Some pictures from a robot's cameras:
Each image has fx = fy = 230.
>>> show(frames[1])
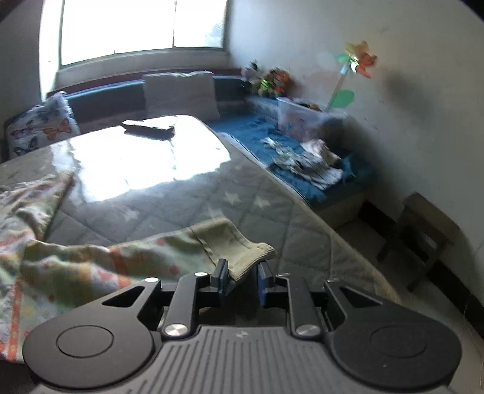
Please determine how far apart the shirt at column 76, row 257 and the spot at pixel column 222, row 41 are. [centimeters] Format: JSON {"result_cm": 308.2}
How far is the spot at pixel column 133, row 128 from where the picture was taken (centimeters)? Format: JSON {"result_cm": 50.7}
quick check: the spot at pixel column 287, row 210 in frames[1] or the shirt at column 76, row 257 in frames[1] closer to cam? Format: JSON {"result": "shirt at column 76, row 257 in frames[1]"}
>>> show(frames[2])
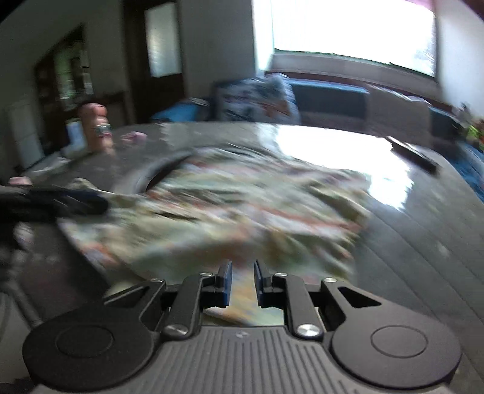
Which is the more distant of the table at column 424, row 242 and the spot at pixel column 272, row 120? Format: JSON {"result": "spot at pixel column 272, row 120"}
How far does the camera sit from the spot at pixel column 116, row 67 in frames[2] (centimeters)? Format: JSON {"result_cm": 212.5}
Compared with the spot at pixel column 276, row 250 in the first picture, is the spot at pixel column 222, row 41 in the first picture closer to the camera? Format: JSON {"result": false}
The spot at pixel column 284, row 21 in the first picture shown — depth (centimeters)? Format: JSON {"result_cm": 143.9}
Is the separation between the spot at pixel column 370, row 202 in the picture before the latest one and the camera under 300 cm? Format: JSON {"result": true}
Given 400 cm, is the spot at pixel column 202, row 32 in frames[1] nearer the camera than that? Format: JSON {"result": true}
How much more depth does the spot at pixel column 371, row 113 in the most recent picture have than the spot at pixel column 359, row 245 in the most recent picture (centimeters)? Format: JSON {"result_cm": 124.6}
